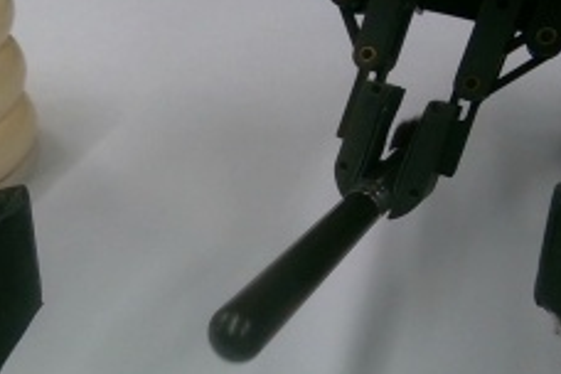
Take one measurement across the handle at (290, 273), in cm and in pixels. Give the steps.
Actual size ≈ 1.1 cm
Edge pixels: (276, 259), (311, 294)
Size in pixels = √((311 − 276)² + (294 − 259)²) = 49 px
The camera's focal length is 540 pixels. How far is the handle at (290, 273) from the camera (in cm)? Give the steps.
Depth = focal length × actual size / size in pixels = 540 × 1.1 / 49 = 12.1 cm
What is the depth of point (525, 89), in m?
0.390
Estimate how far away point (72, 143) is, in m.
0.310
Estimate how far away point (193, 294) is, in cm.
23.2
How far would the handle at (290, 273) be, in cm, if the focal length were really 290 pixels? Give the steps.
Depth = focal length × actual size / size in pixels = 290 × 1.1 / 49 = 6.5 cm
